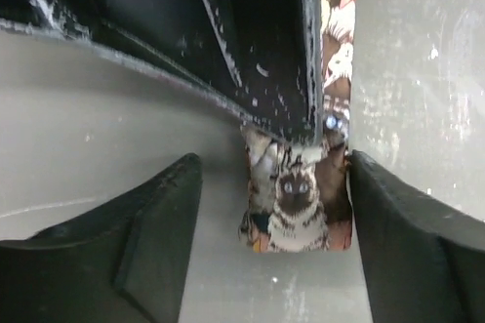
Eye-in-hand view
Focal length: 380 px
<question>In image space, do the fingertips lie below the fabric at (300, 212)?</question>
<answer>No</answer>
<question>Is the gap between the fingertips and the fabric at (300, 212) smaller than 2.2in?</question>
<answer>Yes</answer>
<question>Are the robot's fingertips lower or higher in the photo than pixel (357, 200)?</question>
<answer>Higher</answer>
